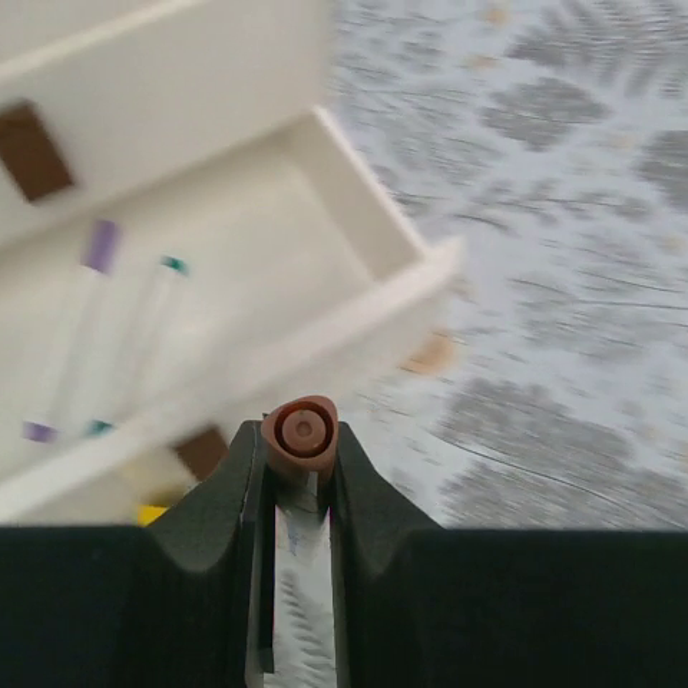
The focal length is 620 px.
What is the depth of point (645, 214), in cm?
34.3
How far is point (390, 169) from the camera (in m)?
0.36
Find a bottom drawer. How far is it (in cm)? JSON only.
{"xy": [316, 273], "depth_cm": 33.8}
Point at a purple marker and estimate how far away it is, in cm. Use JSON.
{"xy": [105, 237], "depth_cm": 33.7}
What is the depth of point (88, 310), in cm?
32.8
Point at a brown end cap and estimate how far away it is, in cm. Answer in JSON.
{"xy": [298, 429], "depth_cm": 12.1}
